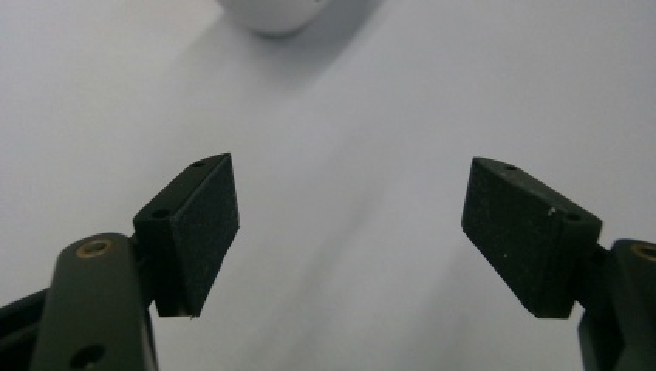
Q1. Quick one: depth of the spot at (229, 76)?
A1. Approx. 228 mm

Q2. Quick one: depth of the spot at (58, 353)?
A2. Approx. 48 mm

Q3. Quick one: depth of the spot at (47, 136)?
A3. Approx. 216 mm

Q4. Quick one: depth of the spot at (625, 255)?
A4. Approx. 66 mm

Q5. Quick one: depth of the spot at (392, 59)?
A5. Approx. 226 mm

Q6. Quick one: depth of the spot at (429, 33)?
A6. Approx. 232 mm

